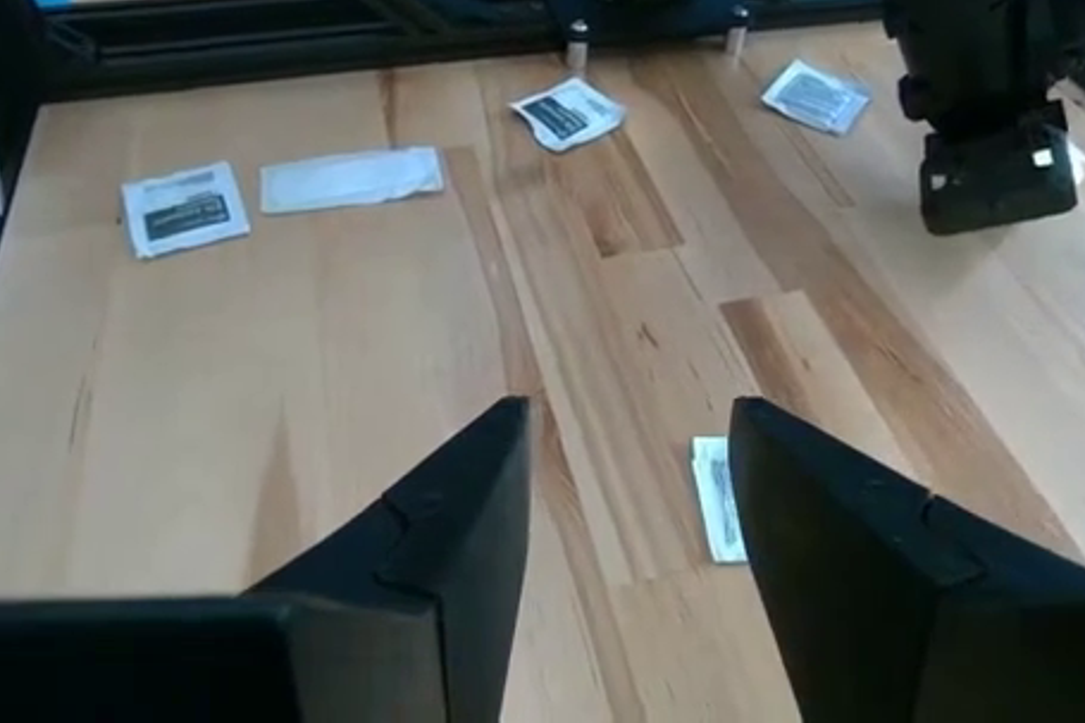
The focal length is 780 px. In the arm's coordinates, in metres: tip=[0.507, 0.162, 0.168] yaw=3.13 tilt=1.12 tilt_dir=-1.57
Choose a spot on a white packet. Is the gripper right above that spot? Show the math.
White packet: at (571, 113)
Where the gripper would land: below the image
Error right in the image ~ -0.012 m
Error up in the image ~ 0.314 m
Image right, in the arm's axes = (cos(yaw), sin(yaw)) = (cos(3.13), sin(3.13)) = (-1.000, 0.012)
Image up, in the arm's axes = (-sin(yaw), cos(yaw)) = (-0.012, -1.000)
Move = error right * image right + error up * image up = -0.012 * (-1.000, 0.012) + 0.314 * (-0.012, -1.000) = (0.008, -0.314) m
New position = tip + move = (0.507, 0.162) + (0.008, -0.314) = (0.515, -0.152) m
Length of the move = sqrt(0.008**2 + (-0.314)**2) = 0.314 m
Lined up (within 0.02 m)? 0.314 >= 0.02, so no
